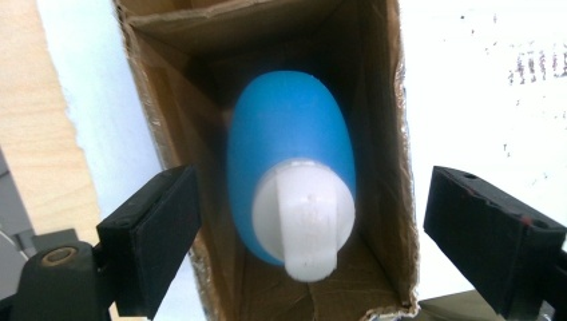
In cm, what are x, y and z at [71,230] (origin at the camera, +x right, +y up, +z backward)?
(-22.4, -7.4, -30.5)

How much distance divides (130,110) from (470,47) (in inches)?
13.07

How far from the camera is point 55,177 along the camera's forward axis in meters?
0.29

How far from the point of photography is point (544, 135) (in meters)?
0.30

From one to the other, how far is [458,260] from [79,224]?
34.7 centimetres

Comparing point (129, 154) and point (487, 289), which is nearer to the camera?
point (487, 289)

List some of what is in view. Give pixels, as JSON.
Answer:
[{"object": "blue bottle", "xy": [290, 146]}, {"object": "white cap", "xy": [306, 214]}]

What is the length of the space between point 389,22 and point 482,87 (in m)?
0.23

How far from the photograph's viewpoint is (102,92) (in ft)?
0.89

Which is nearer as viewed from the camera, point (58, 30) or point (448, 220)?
point (448, 220)

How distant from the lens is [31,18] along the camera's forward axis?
26.3cm

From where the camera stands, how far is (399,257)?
14.2 cm

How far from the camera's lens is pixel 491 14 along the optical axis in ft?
0.90

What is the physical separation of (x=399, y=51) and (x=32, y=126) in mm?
336

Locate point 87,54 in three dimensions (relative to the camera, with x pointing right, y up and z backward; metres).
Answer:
(-0.181, 0.099, -0.265)

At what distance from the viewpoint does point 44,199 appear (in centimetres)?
29.7

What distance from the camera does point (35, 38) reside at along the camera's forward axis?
266 mm

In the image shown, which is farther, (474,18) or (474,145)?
(474,145)
